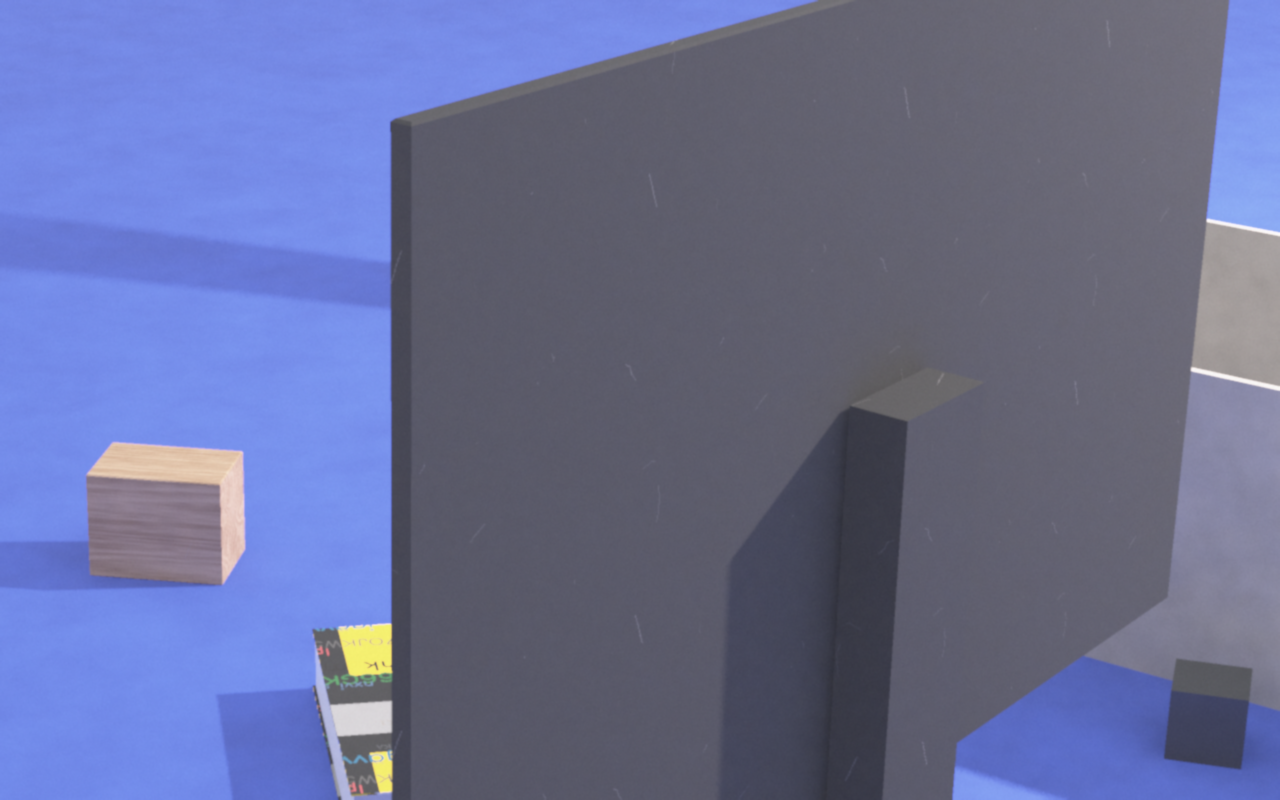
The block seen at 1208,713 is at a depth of 1.4 meters.
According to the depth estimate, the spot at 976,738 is 1.4 meters from the camera.
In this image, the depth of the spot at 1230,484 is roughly 1.4 meters.
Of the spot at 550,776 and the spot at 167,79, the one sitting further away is the spot at 167,79.
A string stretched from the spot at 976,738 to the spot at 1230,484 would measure 0.2 meters.
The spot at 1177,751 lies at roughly 1.4 meters from the camera.
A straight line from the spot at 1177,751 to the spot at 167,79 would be 1.5 meters long.
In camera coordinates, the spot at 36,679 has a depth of 1.4 meters.
